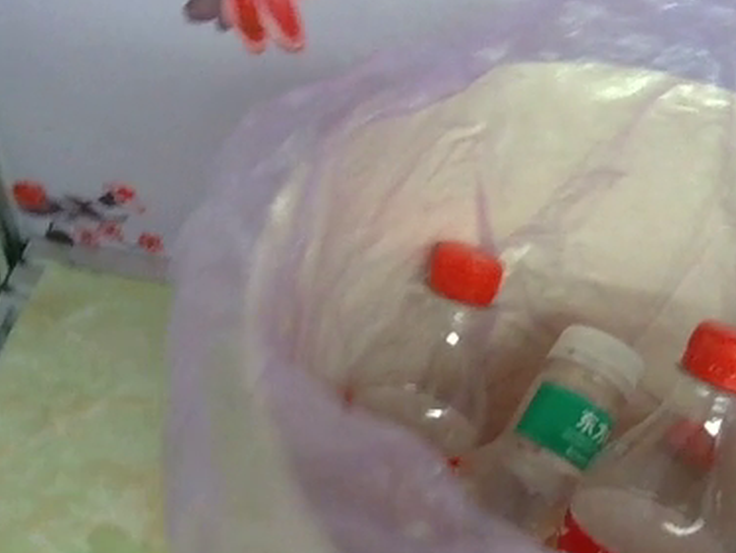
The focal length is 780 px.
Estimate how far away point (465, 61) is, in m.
0.232
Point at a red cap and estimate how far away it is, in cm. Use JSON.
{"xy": [735, 359], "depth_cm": 25.7}
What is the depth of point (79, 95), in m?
0.506
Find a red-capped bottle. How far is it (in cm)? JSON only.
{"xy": [656, 516], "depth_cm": 27.8}
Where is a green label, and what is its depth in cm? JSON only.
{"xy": [563, 422], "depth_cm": 32.7}
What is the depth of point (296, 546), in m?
0.158
